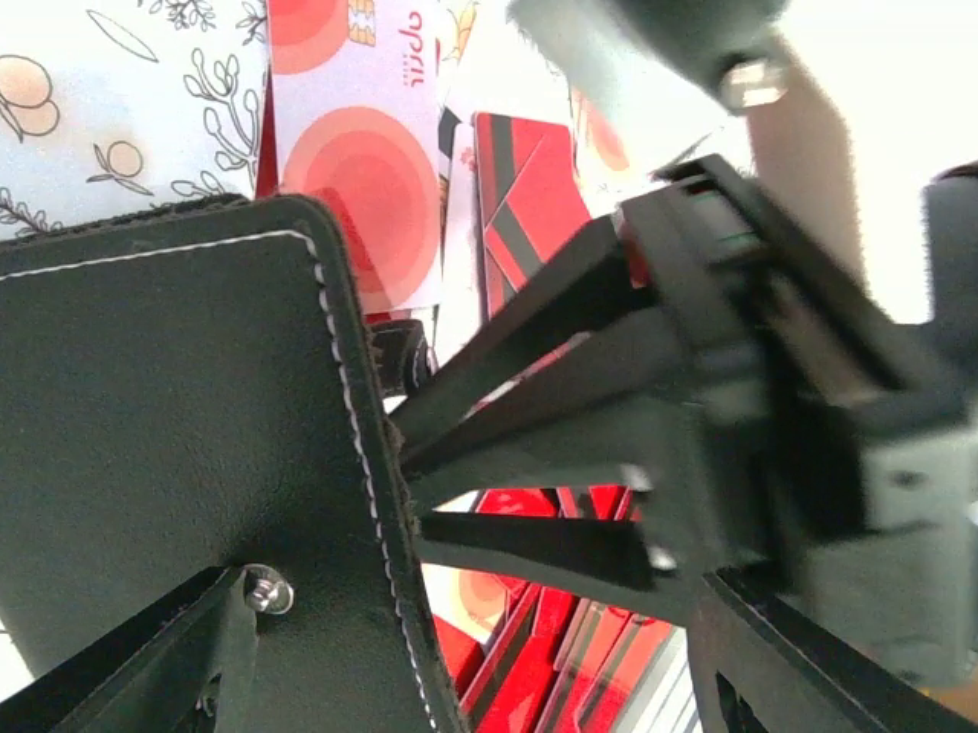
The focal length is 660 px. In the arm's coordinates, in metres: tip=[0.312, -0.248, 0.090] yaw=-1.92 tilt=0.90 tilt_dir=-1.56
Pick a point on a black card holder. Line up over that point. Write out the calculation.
Black card holder: pixel (118, 362)
Spot straight below the gripper: (196, 484)
Error right in the image ~ -0.032 m
Error up in the image ~ 0.036 m
Image right, in the arm's axes = (cos(yaw), sin(yaw)) = (cos(-1.92), sin(-1.92)) = (-0.342, -0.940)
Image up, in the arm's axes = (-sin(yaw), cos(yaw)) = (0.940, -0.342)
Move = error right * image right + error up * image up = -0.032 * (-0.342, -0.940) + 0.036 * (0.940, -0.342) = (0.045, 0.018) m
Target = tip + move = (0.312, -0.248) + (0.045, 0.018) = (0.357, -0.230) m
Length of the move = sqrt(0.045**2 + 0.018**2) = 0.048 m
Already lined up (within 0.02 m)? 0.048 >= 0.02, so no
